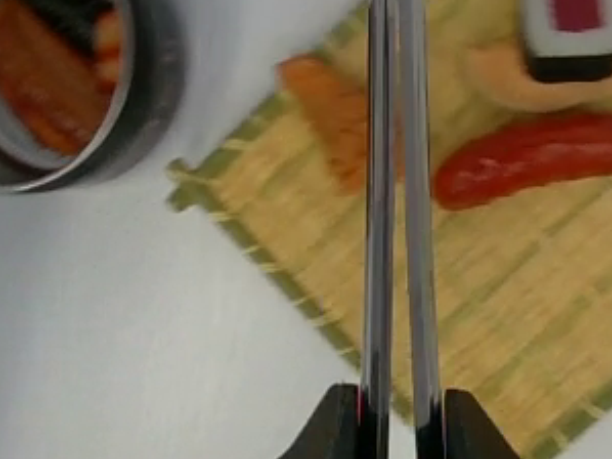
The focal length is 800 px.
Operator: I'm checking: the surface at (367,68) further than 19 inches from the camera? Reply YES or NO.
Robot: NO
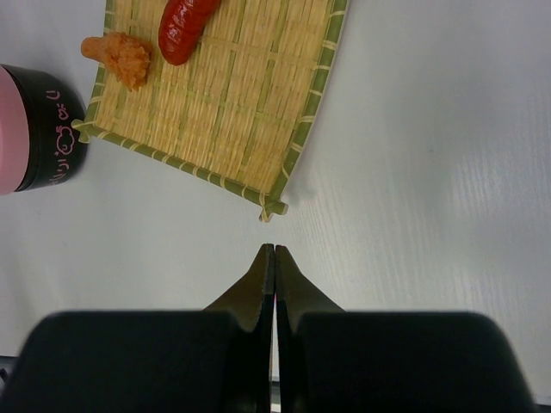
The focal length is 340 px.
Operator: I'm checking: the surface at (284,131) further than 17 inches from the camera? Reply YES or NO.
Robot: NO
